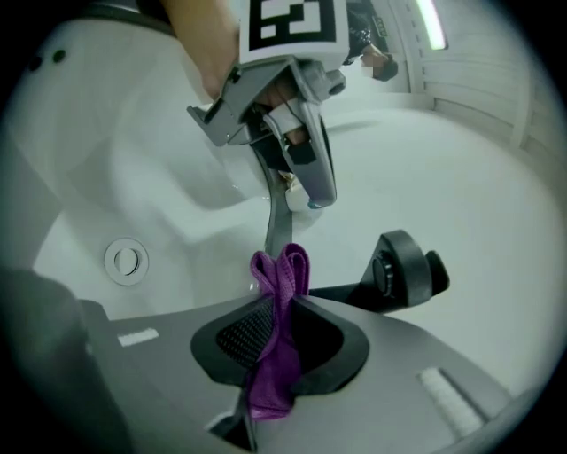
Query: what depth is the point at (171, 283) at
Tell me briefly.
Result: The point at (171, 283) is at a depth of 5.6 inches.
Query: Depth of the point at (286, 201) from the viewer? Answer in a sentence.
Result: The point at (286, 201) has a depth from the camera of 13.3 inches.
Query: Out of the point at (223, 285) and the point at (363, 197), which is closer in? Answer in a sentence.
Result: Comparing the point at (223, 285) and the point at (363, 197), the smaller distance from the camera belongs to the point at (223, 285).
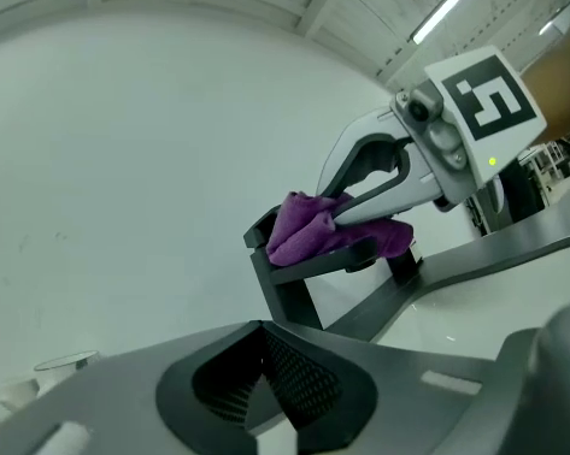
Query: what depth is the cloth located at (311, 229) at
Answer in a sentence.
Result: The cloth located at (311, 229) is at a depth of 5.9 inches.
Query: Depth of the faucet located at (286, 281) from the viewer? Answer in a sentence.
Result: The faucet located at (286, 281) has a depth from the camera of 6.8 inches.
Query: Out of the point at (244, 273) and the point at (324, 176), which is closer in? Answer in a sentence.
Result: Comparing the point at (244, 273) and the point at (324, 176), the smaller distance from the camera belongs to the point at (324, 176).
